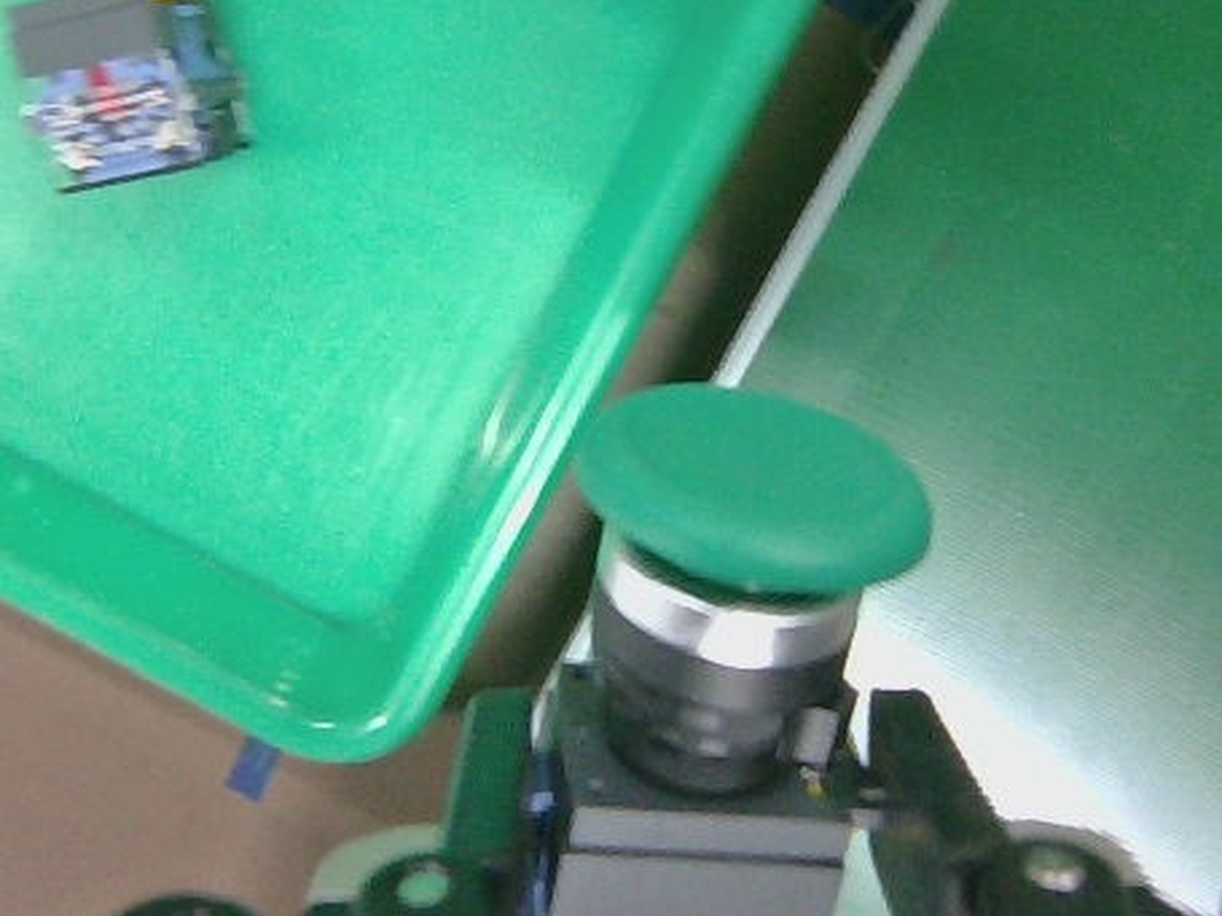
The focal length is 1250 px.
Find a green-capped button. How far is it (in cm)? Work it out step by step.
Pixel: (753, 490)
Edges: (590, 438), (926, 550)
Size in pixels = √((926 − 590)² + (550 − 438)²) = 354 px
Actual size ≈ 4.0 cm
Distance from the camera = focal length × actual size / size in pixels = 1250 × 4.0 / 354 = 14.1 cm
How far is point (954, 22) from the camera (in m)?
0.199
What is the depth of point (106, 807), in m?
0.331
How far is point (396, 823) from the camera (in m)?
0.322
